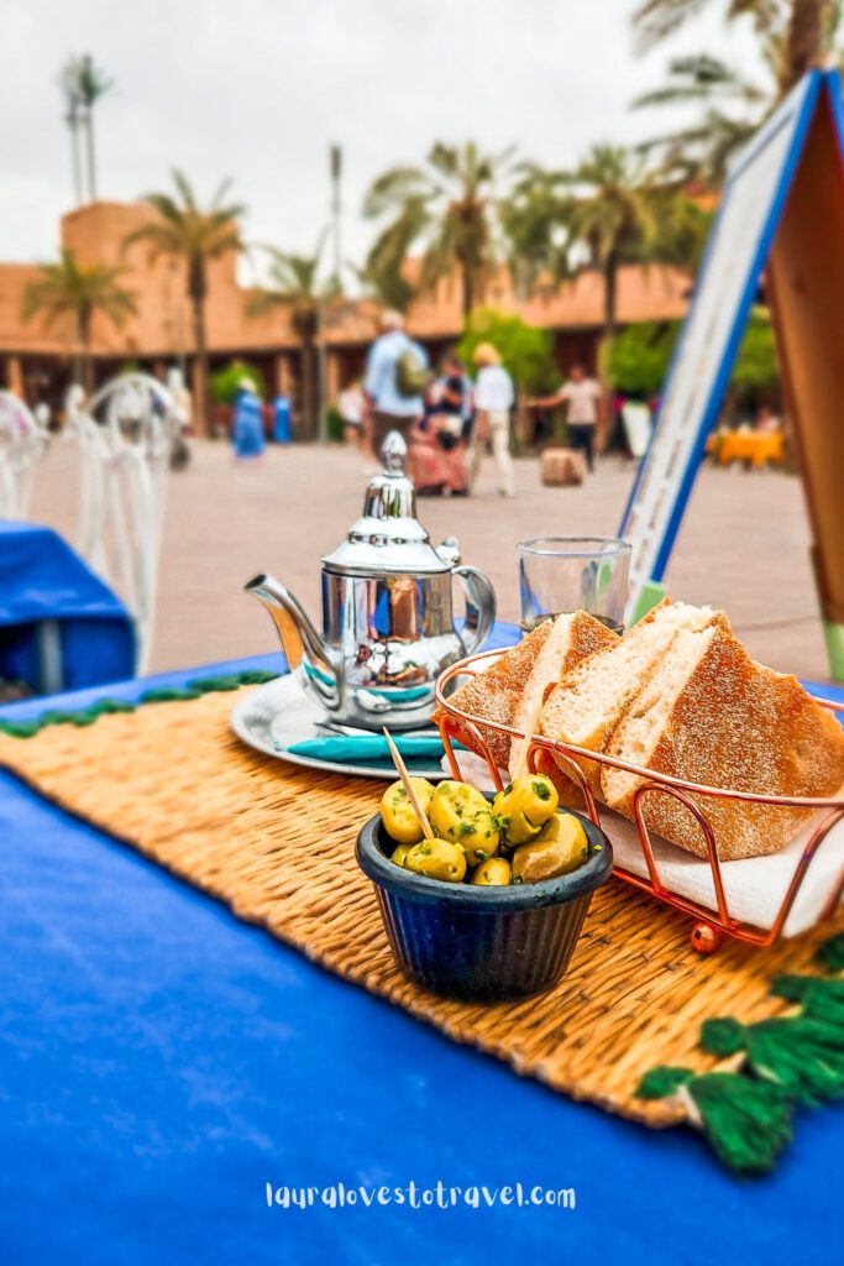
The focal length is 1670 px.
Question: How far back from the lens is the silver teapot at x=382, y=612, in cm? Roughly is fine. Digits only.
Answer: 87

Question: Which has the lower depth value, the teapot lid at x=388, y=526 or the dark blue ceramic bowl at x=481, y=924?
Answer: dark blue ceramic bowl

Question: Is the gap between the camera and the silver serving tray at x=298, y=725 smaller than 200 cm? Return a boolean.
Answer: true

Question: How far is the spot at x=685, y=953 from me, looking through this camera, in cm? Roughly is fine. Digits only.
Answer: 68

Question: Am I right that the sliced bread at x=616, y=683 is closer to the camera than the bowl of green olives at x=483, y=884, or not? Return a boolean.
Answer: false

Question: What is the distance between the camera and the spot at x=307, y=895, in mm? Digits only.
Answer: 727

